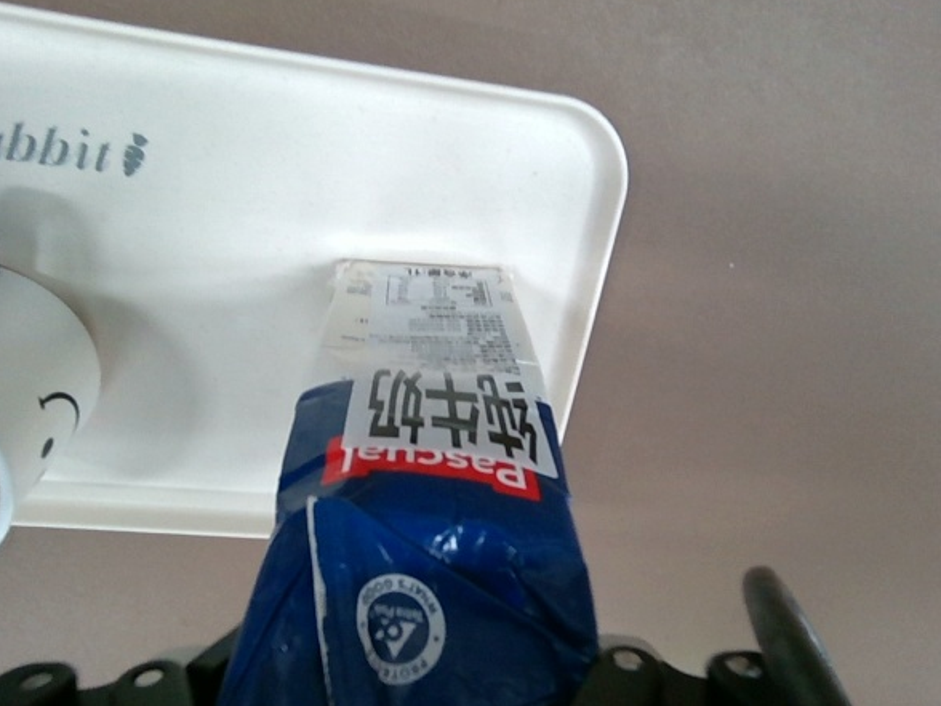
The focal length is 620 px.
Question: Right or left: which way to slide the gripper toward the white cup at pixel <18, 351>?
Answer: Left.

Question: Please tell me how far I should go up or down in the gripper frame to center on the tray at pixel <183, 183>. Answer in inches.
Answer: Up by 4.8 in.

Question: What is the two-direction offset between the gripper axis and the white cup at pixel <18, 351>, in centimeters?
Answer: Left by 14.3 cm, then up by 6.0 cm.

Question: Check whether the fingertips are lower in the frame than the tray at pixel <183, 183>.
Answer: Yes.

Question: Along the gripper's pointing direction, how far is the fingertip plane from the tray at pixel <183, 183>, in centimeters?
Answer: 9.4 cm.

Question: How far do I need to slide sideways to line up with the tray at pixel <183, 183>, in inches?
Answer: Left by 3.8 in.

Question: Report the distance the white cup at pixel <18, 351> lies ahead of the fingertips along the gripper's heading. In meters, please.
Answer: 0.059 m.

